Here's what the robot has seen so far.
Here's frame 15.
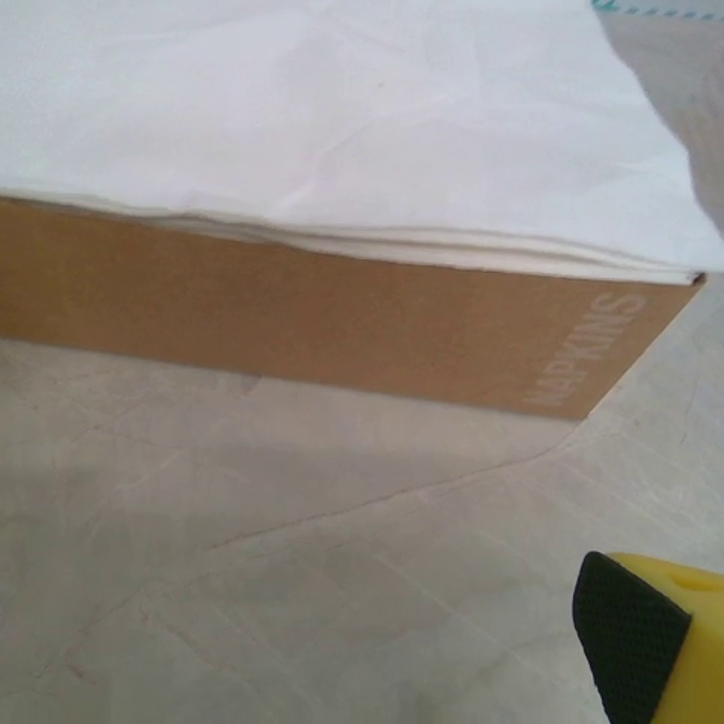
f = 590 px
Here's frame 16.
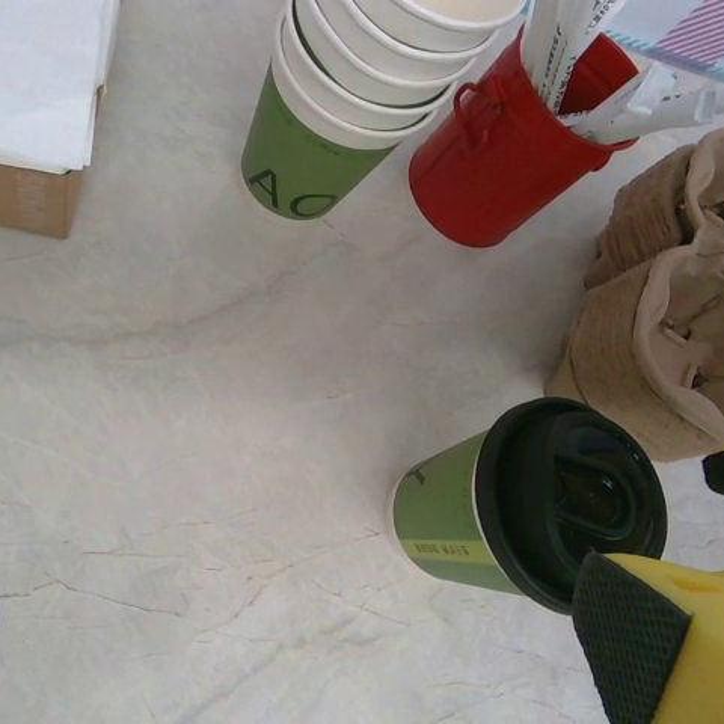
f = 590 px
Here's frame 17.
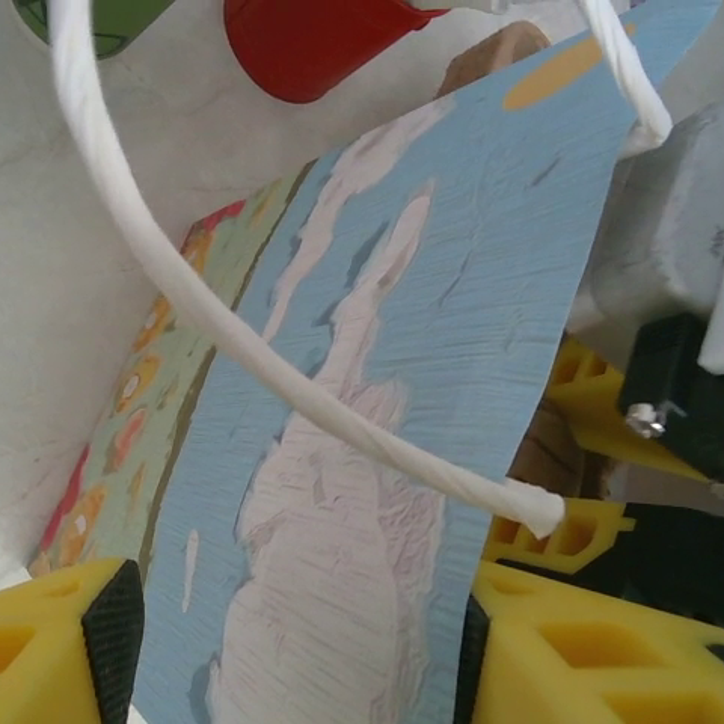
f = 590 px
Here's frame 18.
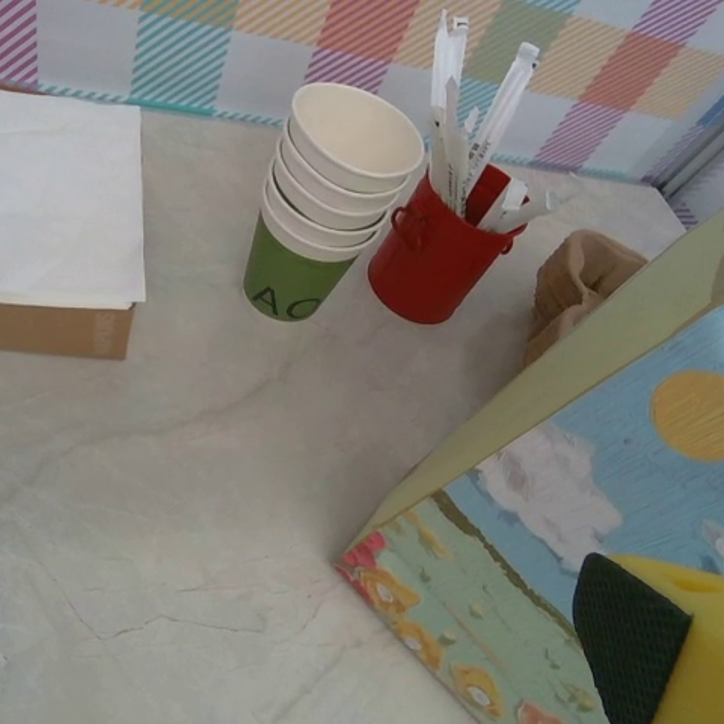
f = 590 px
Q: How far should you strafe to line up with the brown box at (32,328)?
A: Probably 6.2 inches left.
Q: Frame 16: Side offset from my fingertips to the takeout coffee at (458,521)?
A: Roughly 3.0 inches right for the takeout coffee at (458,521).
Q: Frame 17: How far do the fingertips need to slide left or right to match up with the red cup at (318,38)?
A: 0.9 inches right, roughly.
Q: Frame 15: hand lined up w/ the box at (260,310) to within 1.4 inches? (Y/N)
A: Y.
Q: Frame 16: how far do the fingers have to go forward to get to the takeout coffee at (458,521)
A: 5.1 inches more.
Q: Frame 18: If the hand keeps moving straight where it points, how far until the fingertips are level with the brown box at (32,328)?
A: 11.2 inches in the pointing direction.
